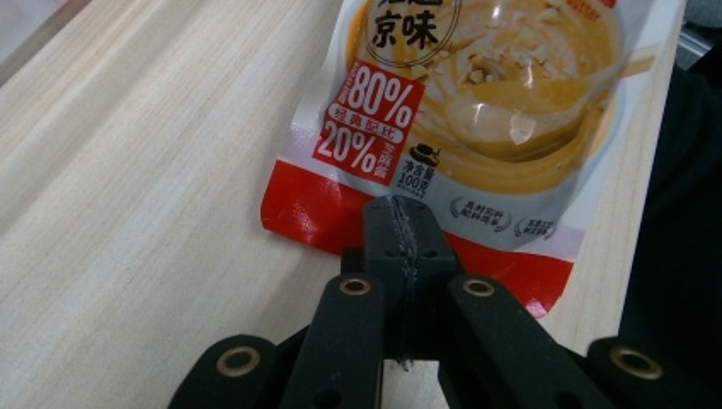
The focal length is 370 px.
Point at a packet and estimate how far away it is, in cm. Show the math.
Position in the image: (455, 115)
Endpoints: (317, 78), (595, 164)
Size in pixels = sqrt((595 - 317)**2 + (164 - 78)**2) = 291 px
Real size ~ 8.5 cm
Distance = focal length * real size / size in pixels = 370 * 8.5 / 291 = 10.8 cm
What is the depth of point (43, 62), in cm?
11.5
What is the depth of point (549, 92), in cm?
10.2
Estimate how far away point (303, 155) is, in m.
0.11
